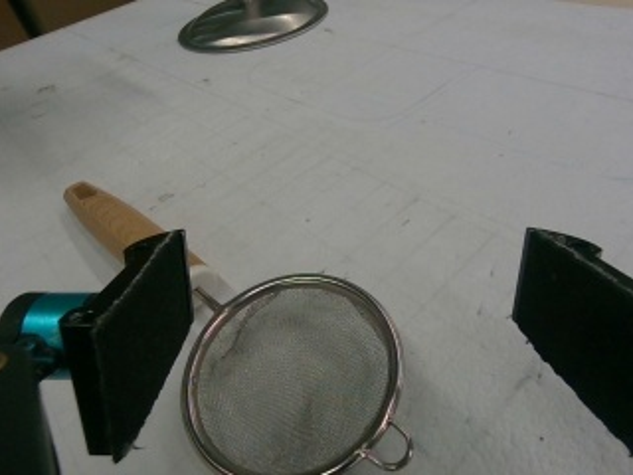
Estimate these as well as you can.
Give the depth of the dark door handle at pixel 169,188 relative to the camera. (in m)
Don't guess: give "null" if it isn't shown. null
If I'm looking through this camera, how far away is the strainer at pixel 301,373? (in m)
Don't guess: give "null" if it isn't shown. approx. 0.144m
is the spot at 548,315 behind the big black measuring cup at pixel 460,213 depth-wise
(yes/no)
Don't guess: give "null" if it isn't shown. null
